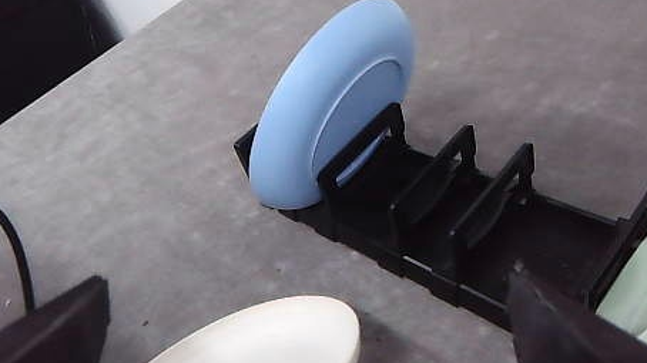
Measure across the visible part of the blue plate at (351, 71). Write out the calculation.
Physical size ≈ 18.6 cm
Edges: (254, 192), (402, 12)
Size in the image = sqrt((402 - 254)^2 + (192 - 12)^2) = 233 px
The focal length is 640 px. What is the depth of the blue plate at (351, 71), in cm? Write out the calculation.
Distance from the camera = focal length * physical size / size in the image = 640 * 18.6 / 233 = 51.1 cm
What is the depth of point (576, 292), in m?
0.457
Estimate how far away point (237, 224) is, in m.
0.620
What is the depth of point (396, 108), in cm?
56.7
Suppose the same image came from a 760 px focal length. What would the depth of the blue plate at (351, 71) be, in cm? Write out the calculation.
Distance from the camera = focal length * physical size / size in the image = 760 * 18.6 / 233 = 60.7 cm
